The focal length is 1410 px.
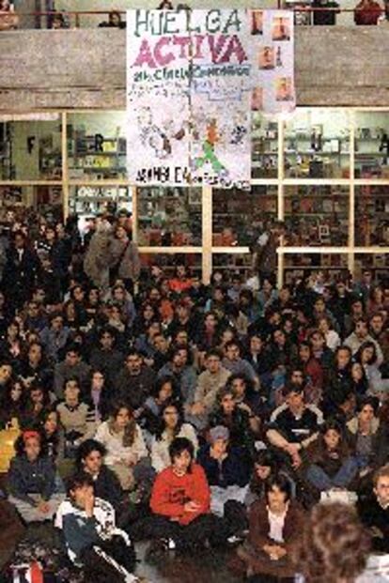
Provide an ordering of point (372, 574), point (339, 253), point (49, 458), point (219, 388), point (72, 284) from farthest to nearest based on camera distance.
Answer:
point (339, 253) → point (72, 284) → point (219, 388) → point (49, 458) → point (372, 574)

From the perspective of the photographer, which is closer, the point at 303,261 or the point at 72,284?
the point at 72,284

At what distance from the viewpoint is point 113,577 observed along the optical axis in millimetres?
9273

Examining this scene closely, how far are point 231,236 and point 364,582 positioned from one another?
564 inches

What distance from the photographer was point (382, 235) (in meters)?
20.2

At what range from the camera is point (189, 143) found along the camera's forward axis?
60.4ft

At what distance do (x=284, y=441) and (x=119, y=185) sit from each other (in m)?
9.20

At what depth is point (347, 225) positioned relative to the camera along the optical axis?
66.4 feet

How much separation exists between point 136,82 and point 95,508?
971 cm

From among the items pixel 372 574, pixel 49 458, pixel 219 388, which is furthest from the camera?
pixel 219 388

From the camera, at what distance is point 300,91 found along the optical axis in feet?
62.4

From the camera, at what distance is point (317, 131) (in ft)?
66.4

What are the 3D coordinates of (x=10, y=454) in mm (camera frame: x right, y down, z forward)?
(-1644, 1463, 12641)

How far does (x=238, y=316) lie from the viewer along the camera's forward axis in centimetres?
1597

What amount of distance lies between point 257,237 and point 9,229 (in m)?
3.52

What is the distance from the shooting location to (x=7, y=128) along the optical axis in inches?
804

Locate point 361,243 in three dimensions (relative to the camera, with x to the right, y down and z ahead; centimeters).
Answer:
(239, -69, 2023)

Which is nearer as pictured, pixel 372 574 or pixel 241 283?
pixel 372 574

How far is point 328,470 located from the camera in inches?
443

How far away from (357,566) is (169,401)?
24.1 ft

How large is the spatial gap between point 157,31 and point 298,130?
10.2 feet

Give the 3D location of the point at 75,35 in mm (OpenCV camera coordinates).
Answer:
(-1617, -3490, 19219)

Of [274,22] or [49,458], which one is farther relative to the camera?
[274,22]
